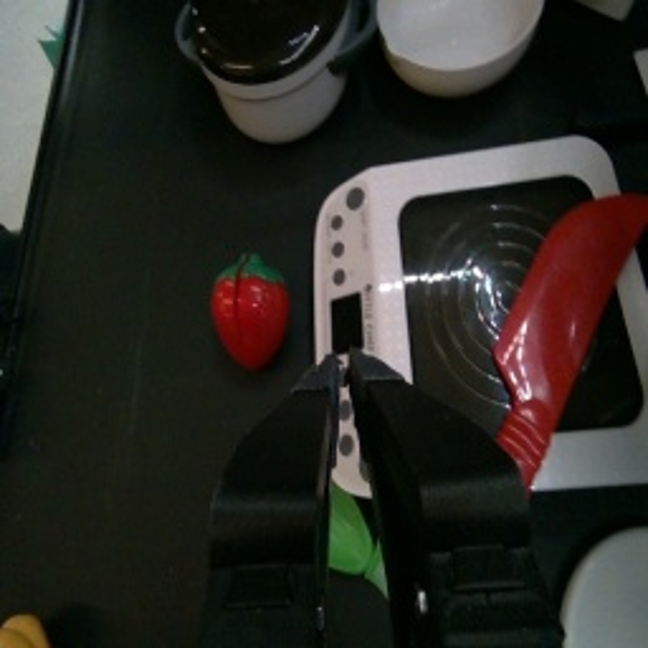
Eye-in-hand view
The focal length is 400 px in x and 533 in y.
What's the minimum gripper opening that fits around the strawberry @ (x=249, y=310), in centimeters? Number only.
4.7
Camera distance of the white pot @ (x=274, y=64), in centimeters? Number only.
26.4
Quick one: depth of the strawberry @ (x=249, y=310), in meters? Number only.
0.232
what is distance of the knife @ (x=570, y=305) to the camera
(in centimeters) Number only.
20.9
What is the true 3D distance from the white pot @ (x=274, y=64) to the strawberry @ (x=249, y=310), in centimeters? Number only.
12.8
